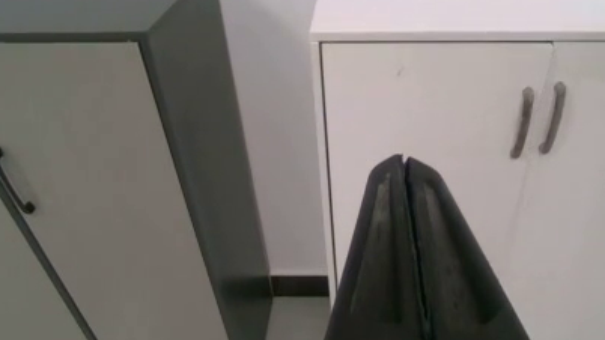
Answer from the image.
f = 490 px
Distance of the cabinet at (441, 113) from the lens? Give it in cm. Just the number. 51.4
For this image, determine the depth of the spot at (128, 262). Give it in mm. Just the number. 708
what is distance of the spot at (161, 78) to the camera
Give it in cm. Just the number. 53.9
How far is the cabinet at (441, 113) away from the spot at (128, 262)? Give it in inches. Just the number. 18.2
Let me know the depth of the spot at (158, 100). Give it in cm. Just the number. 54.6
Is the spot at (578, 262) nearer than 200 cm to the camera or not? yes
